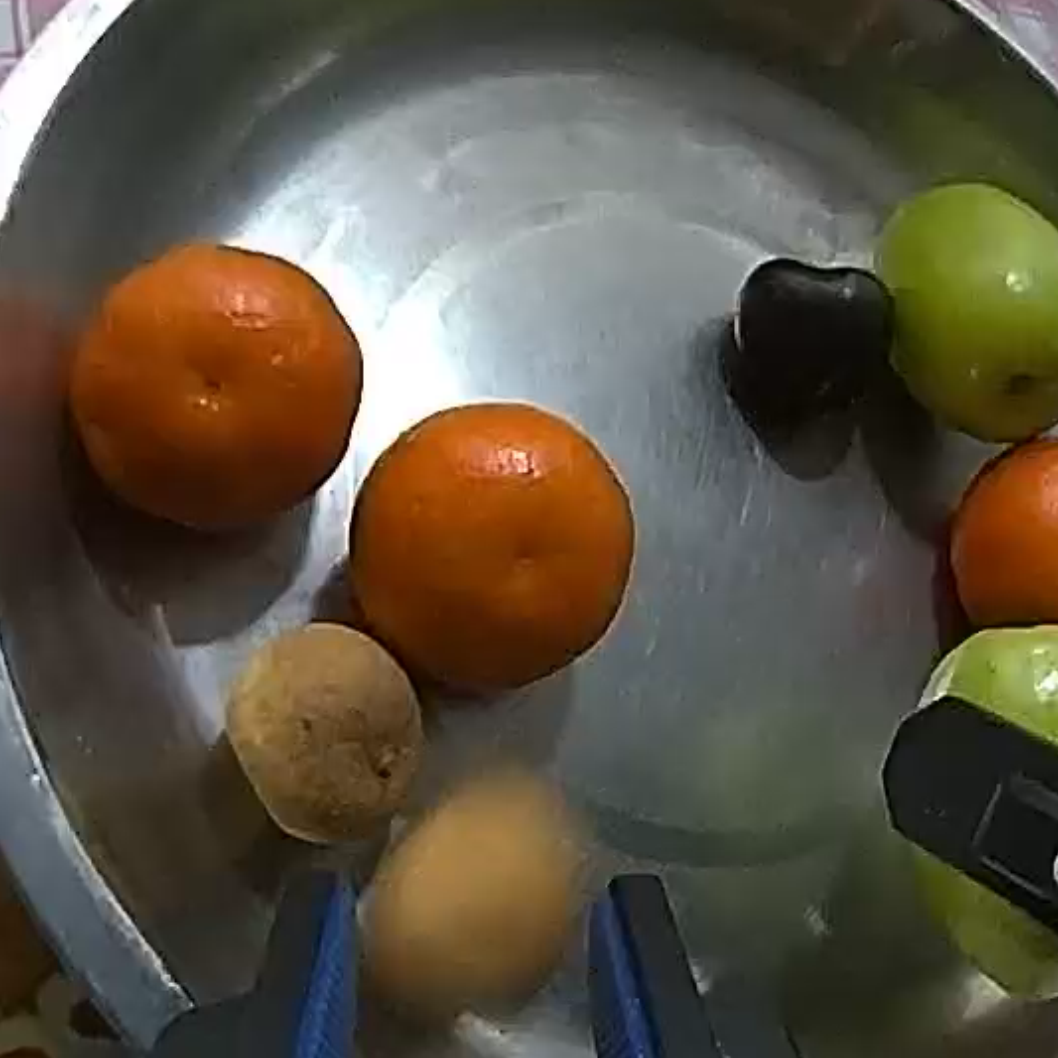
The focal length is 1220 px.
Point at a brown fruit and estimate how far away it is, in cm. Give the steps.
Position in the image: (326, 707)
Endpoints: (243, 779), (415, 693)
Span in pixels = sqrt((415 - 243)^2 + (779 - 693)^2) = 192 px
Physical span: about 2.3 cm
Distance from the camera = focal length * physical span / span in pixels = 1220 * 2.3 / 192 = 14.6 cm
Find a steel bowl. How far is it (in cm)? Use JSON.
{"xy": [24, 223], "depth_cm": 13.7}
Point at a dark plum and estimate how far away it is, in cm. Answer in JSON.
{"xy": [814, 340], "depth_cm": 18.3}
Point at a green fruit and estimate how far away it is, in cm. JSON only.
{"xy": [987, 308], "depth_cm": 17.6}
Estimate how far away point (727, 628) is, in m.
0.18
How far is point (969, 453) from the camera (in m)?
0.21
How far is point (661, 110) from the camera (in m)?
0.21
